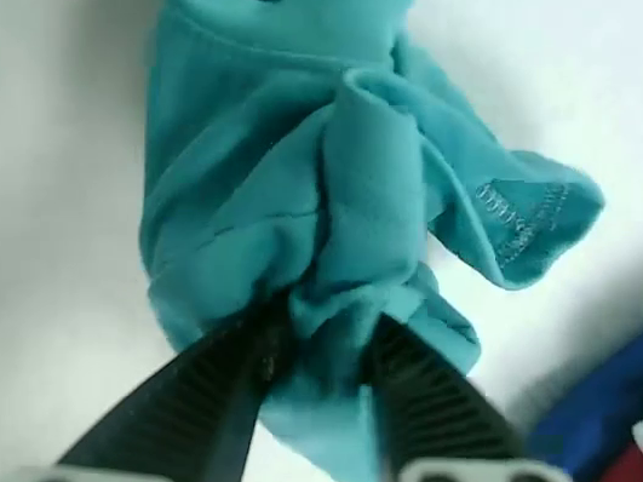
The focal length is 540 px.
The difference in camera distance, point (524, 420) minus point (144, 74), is 1.6 in.
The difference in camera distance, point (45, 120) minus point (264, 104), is 1.5 in.
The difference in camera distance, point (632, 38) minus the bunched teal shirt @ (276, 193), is 2.7 in.
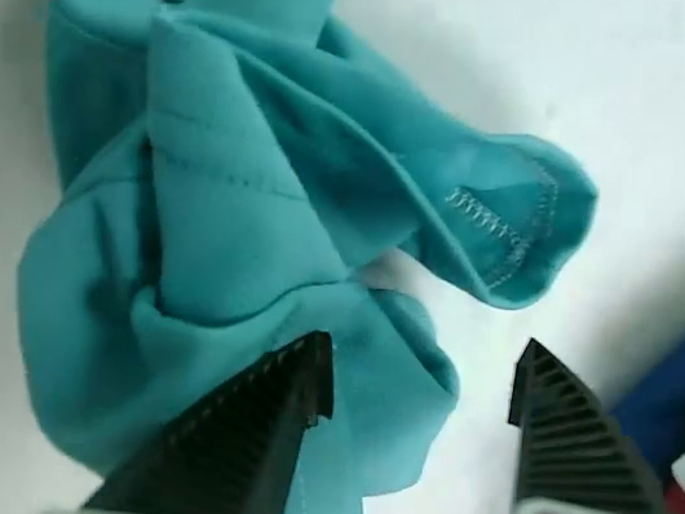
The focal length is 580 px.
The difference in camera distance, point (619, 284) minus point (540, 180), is 1.1 in.
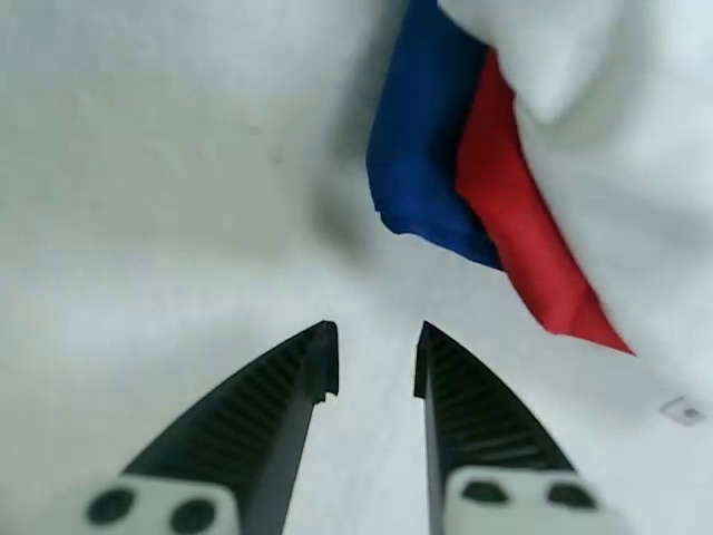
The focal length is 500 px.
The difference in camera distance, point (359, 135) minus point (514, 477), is 2.3 in.
